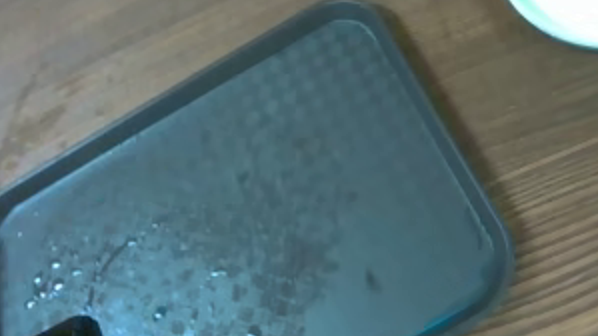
Between the surface at (251,7) and the surface at (369,269), the nearer to the camera turns out to be the surface at (369,269).
Depth-wise, the surface at (279,37) exceeds the surface at (467,223) by 12.8 cm.
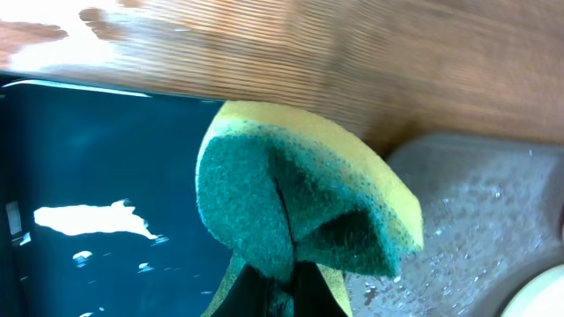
Between the surface at (457,119) and the surface at (101,234), the nearer to the camera turns out to be the surface at (101,234).
Depth-wise, the surface at (523,87) exceeds the surface at (100,69) by 7.2 cm.
